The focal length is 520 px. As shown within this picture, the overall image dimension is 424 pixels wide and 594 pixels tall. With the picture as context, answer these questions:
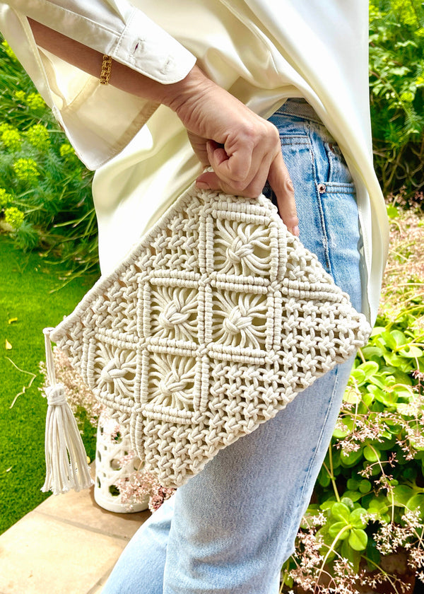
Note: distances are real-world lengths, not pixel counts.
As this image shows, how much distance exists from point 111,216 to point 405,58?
6.81ft

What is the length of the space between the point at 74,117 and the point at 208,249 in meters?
0.27

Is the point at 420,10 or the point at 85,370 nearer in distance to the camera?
the point at 85,370

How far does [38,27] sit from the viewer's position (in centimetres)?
56

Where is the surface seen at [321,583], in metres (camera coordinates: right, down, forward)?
(0.28, 0.74, 1.35)

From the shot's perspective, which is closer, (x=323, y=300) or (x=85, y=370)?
(x=323, y=300)

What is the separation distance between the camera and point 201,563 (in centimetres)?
70

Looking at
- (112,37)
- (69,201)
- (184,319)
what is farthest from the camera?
(69,201)

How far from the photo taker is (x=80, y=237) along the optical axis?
2.89 metres

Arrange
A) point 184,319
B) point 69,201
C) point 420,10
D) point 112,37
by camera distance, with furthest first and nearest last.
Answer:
point 69,201, point 420,10, point 184,319, point 112,37

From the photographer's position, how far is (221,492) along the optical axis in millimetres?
657

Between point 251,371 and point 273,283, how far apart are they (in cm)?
10

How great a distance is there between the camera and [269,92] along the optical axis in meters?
0.60

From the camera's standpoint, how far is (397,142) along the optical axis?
90.8 inches

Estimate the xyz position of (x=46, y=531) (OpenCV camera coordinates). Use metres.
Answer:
(-0.51, 0.72, 1.62)

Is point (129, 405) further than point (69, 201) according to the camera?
No

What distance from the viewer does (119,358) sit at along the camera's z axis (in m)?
0.66

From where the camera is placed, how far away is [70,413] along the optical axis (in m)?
0.94

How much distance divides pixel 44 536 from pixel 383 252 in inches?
54.4

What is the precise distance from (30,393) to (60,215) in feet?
3.85

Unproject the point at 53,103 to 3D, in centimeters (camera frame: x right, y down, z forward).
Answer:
(-20, -24, 66)

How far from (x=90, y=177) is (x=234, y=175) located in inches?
91.1

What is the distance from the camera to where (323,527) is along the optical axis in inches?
51.4
